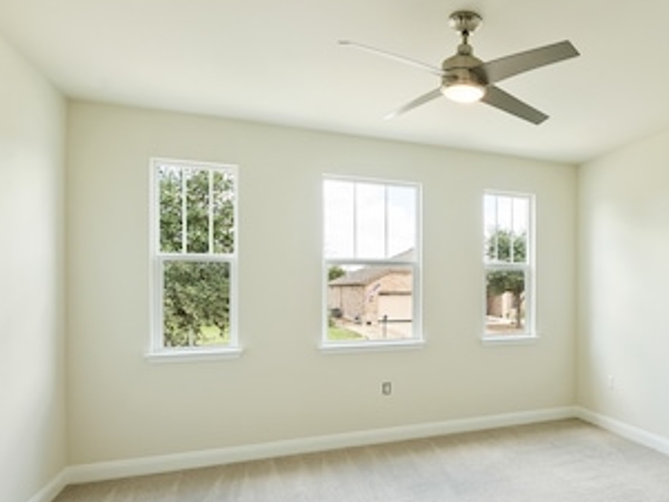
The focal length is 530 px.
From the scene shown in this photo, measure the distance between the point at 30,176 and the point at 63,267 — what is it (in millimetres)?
758

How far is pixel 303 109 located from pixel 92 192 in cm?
152

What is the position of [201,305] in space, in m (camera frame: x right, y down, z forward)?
(-0.90, 0.43, 4.40)

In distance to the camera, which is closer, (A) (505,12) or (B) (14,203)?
(A) (505,12)

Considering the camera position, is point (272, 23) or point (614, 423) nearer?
point (272, 23)

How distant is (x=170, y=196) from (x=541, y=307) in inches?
130

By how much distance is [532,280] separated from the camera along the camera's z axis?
4.94 m

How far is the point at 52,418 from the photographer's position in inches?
154

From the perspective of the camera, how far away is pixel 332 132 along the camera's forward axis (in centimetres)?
456

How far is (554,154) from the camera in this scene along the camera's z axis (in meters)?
4.72

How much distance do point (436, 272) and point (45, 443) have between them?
9.68ft

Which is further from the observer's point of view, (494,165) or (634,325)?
(494,165)

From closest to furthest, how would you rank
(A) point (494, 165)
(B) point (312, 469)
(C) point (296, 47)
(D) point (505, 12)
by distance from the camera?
(D) point (505, 12), (C) point (296, 47), (B) point (312, 469), (A) point (494, 165)

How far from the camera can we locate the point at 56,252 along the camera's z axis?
13.4 feet

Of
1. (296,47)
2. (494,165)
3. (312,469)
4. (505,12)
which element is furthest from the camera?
(494,165)

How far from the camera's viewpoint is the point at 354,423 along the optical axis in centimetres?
449

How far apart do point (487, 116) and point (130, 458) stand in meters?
3.53

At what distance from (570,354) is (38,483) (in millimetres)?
4237

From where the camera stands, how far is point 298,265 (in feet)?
14.7

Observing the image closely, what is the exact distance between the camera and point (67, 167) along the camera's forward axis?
4271 millimetres

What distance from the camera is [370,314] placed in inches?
183

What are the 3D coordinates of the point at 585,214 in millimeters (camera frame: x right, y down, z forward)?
(2492, -379, 4863)

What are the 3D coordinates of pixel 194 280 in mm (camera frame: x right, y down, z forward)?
(-942, 249, 4400)
